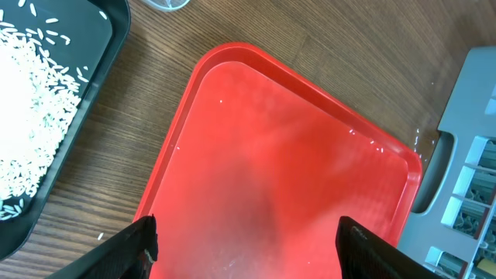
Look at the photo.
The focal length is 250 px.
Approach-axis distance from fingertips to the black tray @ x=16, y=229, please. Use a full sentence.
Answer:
Counting only the direction the gripper points, the black tray is ahead of the jaw tips by 51 mm.
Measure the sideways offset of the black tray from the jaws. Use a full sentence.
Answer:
I need to move sideways to line up with the black tray, and the move is 153 mm left.
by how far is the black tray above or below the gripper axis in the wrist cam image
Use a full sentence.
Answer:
The vertical component of the black tray's offset from the gripper axis, in the wrist image, is 53 mm down.
